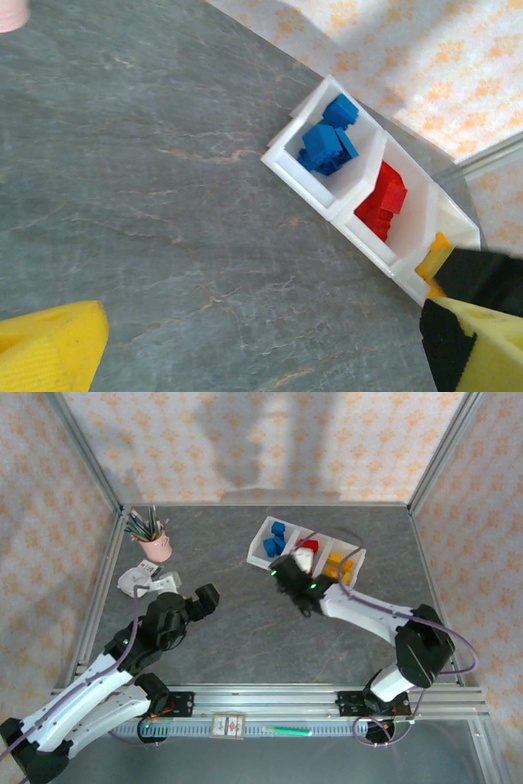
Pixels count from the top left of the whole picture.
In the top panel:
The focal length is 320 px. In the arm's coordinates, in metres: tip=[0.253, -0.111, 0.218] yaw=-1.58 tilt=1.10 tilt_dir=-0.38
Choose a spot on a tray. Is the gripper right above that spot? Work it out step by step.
Tray: at (303, 187)
Spot straight below the gripper: (107, 357)
Gap right in the picture: about 0.182 m
Gap up in the picture: about 0.195 m
Picture right, in the arm's axes = (cos(yaw), sin(yaw)) = (cos(-1.58), sin(-1.58)) = (-0.009, -1.000)
Picture up, in the arm's axes = (-sin(yaw), cos(yaw)) = (1.000, -0.009)
Move = gap right * picture right + gap up * picture up = 0.182 * (-0.009, -1.000) + 0.195 * (1.000, -0.009) = (0.193, -0.184) m
Target = tip + move = (0.253, -0.111) + (0.193, -0.184) = (0.446, -0.295) m
Distance to move = sqrt(0.193^2 + (-0.184)^2) = 0.267 m
Lined up (within 0.02 m)? 0.267 >= 0.02, so no
